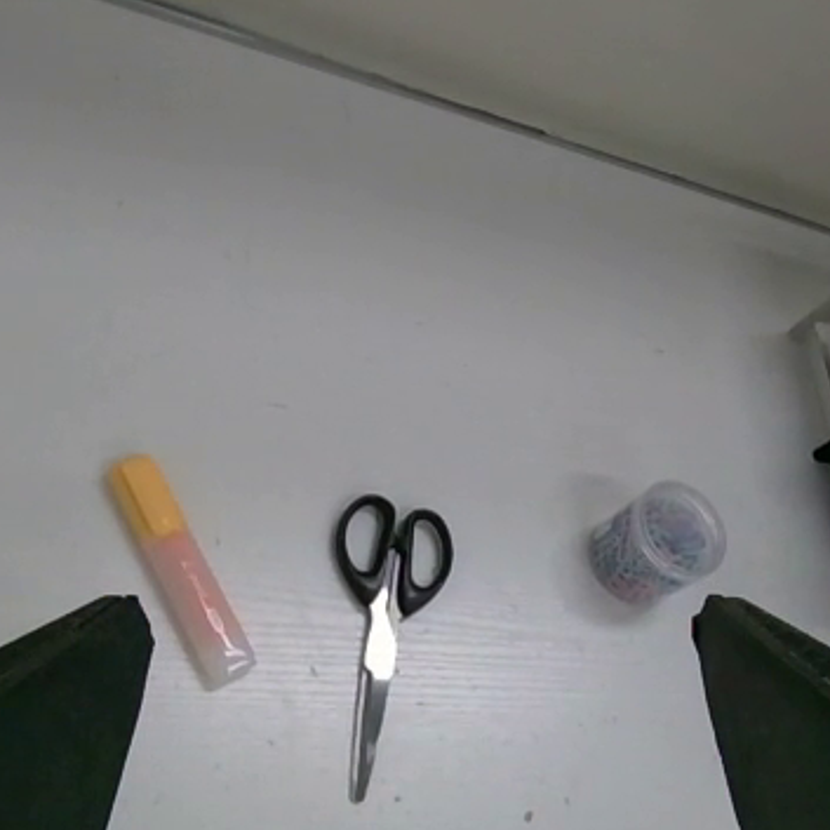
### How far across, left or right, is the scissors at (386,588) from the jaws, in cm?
left by 3.0 centimeters

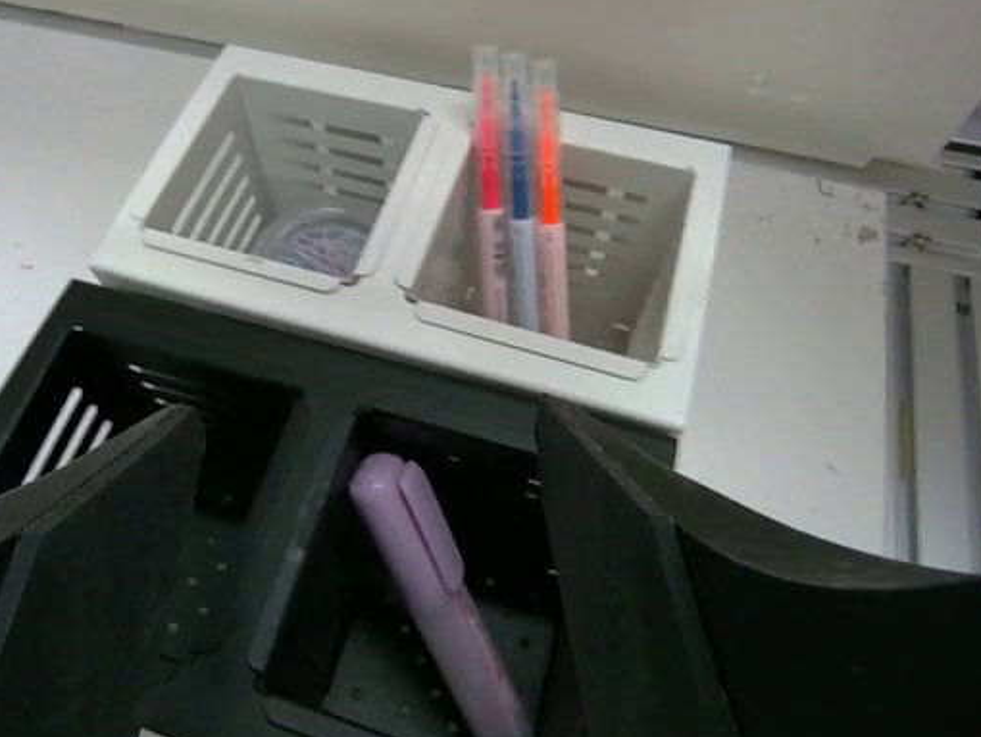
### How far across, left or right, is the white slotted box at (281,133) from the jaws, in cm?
left by 3.8 centimeters

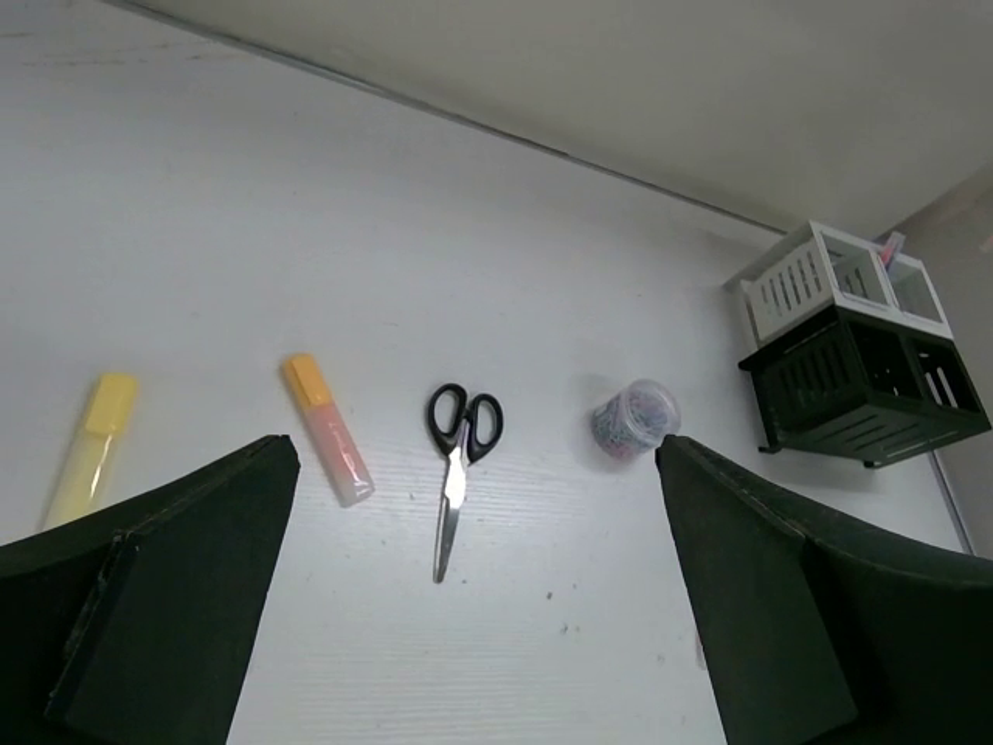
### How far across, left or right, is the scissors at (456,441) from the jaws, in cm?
left by 2.9 centimeters

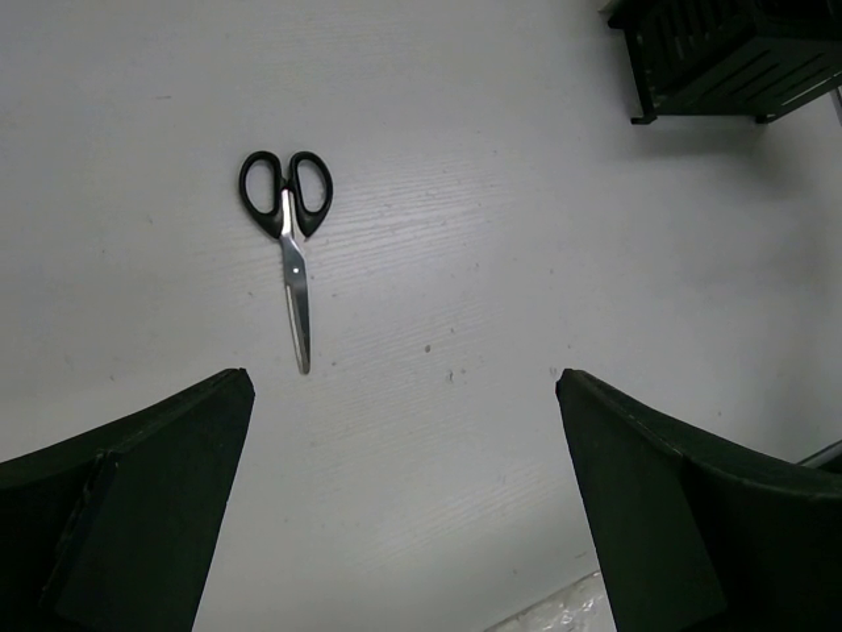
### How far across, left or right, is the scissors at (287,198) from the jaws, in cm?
left by 9.0 centimeters

